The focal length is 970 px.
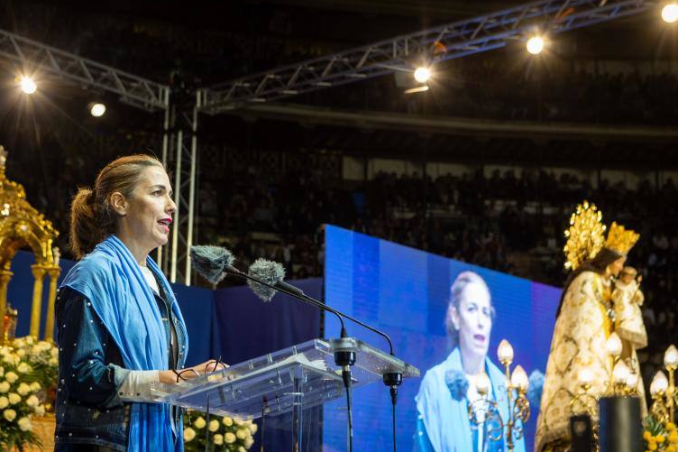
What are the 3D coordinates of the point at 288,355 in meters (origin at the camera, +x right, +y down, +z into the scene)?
(-0.14, 0.35, 2.65)

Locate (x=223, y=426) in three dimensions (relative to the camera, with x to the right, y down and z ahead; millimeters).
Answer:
(-752, 1299, 6301)

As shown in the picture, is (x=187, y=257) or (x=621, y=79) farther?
(x=621, y=79)

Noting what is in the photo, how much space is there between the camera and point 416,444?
8259 mm

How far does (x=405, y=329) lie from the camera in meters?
8.35

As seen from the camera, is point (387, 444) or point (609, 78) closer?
point (387, 444)

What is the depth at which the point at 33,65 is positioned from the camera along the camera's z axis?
10.7 m

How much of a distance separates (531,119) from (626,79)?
2.64 m

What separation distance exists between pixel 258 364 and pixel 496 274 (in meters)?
7.06

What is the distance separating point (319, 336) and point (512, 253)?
379 inches

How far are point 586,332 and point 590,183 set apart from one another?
1295 cm

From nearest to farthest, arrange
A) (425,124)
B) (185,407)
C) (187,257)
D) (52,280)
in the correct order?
(185,407), (52,280), (187,257), (425,124)

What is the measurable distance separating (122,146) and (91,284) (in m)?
14.9

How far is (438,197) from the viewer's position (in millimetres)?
18029

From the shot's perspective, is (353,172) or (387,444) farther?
(353,172)

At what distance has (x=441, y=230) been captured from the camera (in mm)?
17278

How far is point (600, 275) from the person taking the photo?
7.33 m

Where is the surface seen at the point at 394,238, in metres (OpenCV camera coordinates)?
(0.94, 0.21, 16.46)

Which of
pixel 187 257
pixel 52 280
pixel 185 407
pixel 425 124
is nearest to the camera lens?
pixel 185 407

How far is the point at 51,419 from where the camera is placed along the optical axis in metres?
6.62

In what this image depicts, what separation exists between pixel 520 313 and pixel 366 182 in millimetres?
8851

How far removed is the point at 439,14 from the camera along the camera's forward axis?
737 inches

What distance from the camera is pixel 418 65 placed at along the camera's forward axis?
35.9 feet
